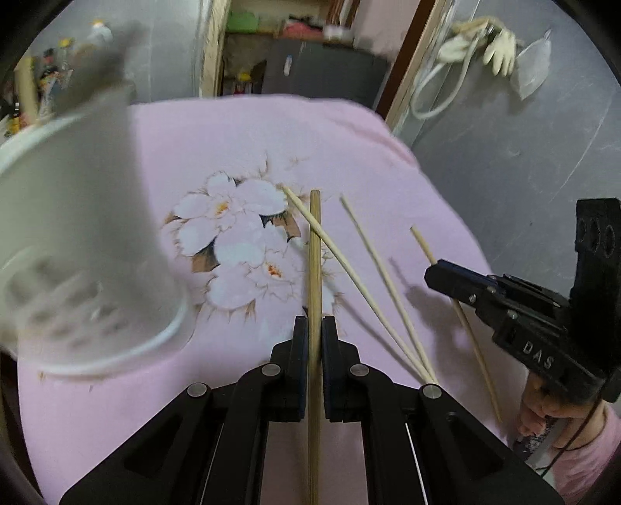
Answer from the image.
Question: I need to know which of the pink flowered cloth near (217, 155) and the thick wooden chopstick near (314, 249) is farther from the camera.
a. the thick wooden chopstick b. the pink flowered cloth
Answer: b.

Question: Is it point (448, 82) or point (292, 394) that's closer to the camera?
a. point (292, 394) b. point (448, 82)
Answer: a.

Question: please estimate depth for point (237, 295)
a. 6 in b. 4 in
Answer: a.

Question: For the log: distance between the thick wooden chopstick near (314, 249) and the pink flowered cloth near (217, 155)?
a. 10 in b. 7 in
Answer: b.

